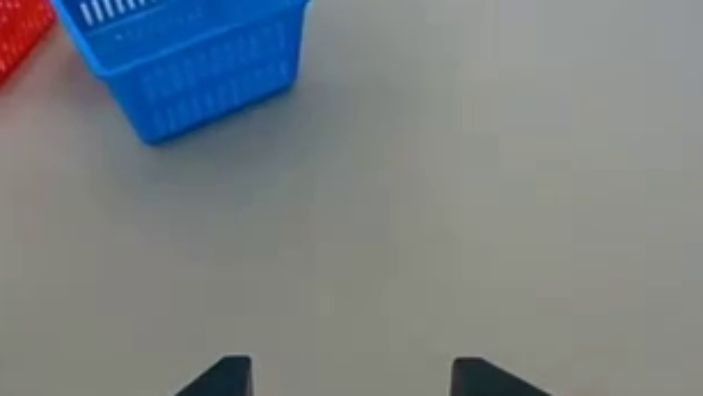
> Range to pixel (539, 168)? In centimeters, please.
35.9
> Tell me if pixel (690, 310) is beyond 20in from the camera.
no
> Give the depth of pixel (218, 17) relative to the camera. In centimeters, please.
46.6
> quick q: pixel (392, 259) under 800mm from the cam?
yes
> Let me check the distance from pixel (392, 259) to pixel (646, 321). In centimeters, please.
10.4
